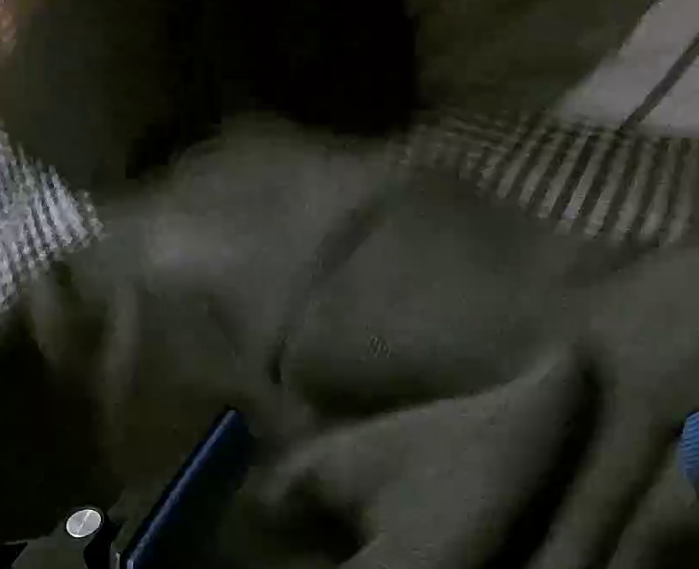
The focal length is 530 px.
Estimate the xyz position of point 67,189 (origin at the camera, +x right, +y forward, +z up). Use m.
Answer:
(-0.252, 0.409, 0.078)

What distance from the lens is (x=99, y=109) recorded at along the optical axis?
0.369 metres

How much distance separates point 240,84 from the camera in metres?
0.339

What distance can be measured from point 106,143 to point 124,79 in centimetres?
5.0

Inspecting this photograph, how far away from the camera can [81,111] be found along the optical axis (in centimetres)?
37.6

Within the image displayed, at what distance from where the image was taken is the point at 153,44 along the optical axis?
1.156 ft

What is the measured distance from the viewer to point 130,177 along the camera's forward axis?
1.193 ft

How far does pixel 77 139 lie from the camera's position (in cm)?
38.4

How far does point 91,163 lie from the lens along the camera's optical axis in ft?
1.248

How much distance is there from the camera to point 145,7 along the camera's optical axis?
357mm

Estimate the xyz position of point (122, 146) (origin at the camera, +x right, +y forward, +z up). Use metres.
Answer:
(-0.177, 0.364, 0.100)

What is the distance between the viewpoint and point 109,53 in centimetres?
36.1

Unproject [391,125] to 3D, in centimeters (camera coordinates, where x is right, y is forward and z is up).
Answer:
(2.6, 33.7, 10.5)
